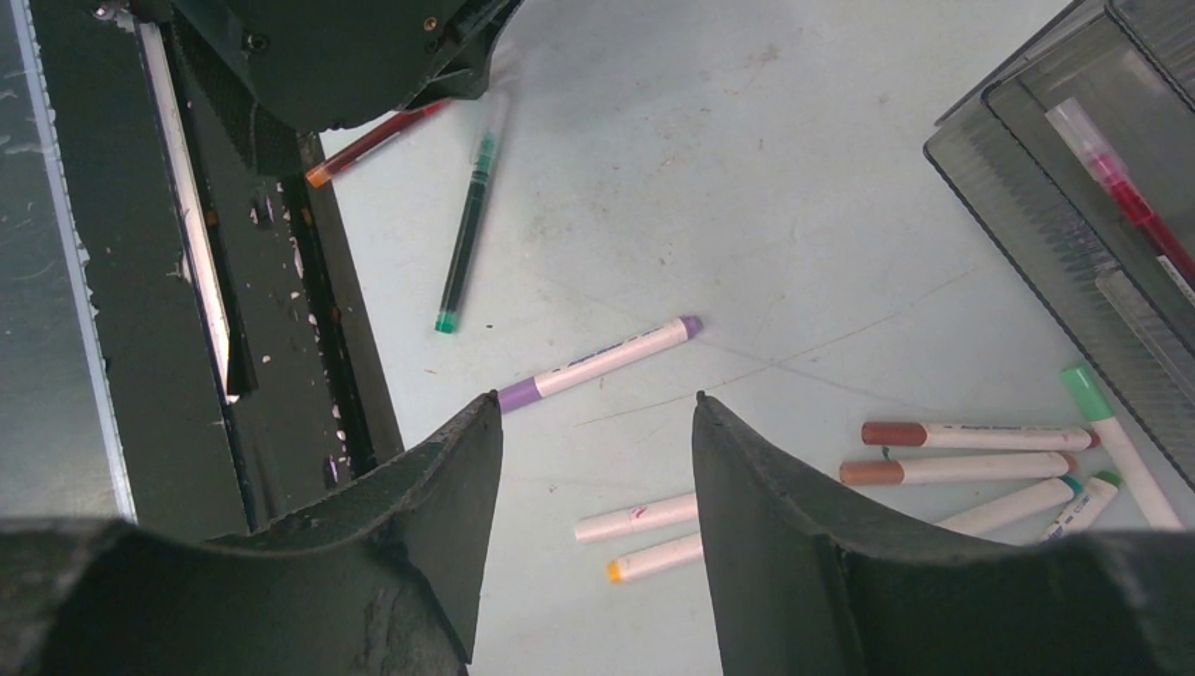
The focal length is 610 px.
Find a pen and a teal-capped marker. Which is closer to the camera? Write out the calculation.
Pen: pixel (495, 116), depth ~ 35.4 cm
Teal-capped marker: pixel (1147, 493), depth ~ 31.7 cm
Compare the depths: 31.7 < 35.4
Closer to the camera: teal-capped marker
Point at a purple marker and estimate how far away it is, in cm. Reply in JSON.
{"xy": [640, 345], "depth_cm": 32.9}
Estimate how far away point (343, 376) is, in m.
0.339
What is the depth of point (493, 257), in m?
0.344
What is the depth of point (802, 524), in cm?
7.4
